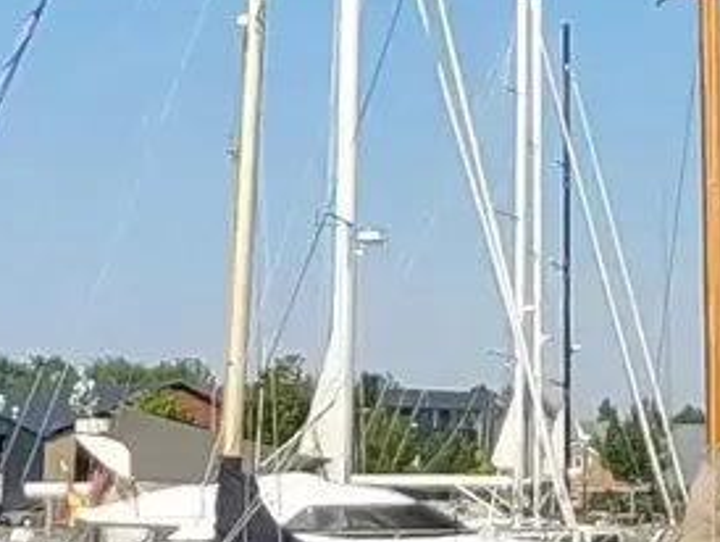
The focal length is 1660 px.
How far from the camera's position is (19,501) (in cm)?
5875

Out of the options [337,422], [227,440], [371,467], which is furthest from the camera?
[371,467]

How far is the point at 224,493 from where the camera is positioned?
17.1m

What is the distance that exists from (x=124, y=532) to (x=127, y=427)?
3030 cm

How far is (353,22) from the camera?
24.9 m

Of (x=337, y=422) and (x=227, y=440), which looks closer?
(x=227, y=440)

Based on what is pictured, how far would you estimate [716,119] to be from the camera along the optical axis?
1358cm

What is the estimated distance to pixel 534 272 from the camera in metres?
34.9

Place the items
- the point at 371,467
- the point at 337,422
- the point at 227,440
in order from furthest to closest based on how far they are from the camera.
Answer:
the point at 371,467
the point at 337,422
the point at 227,440

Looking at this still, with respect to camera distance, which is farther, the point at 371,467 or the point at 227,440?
the point at 371,467

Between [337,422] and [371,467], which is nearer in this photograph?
[337,422]

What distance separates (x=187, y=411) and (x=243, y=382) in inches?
2222

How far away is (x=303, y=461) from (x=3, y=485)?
31.9m

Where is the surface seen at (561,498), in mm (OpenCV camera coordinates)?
(3204, 3631, 26308)

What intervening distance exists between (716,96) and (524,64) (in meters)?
21.8

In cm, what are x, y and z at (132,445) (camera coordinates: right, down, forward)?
(-732, 567, 5468)

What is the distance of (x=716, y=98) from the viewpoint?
13634 mm

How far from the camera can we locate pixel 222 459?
17.4 meters

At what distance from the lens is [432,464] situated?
46.3 metres

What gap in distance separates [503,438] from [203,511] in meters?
10.6

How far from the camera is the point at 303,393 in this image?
133ft

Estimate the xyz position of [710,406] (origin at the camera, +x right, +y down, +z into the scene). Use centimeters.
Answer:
(288, 111, 1344)

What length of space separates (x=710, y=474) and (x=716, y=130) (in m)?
2.84
